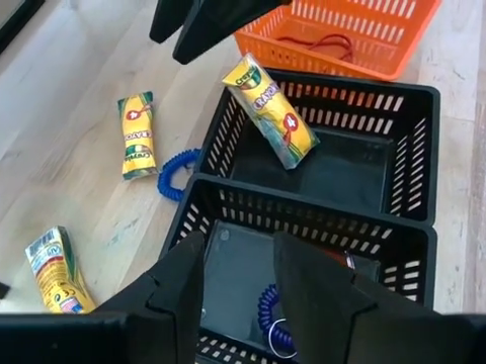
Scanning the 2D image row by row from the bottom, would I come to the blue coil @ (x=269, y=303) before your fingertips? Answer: yes
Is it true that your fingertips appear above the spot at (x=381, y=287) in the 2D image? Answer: yes
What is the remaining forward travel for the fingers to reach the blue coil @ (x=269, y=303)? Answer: 90 mm
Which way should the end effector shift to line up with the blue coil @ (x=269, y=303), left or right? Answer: right
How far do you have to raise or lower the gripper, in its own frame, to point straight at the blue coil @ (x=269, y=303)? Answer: 100 mm down
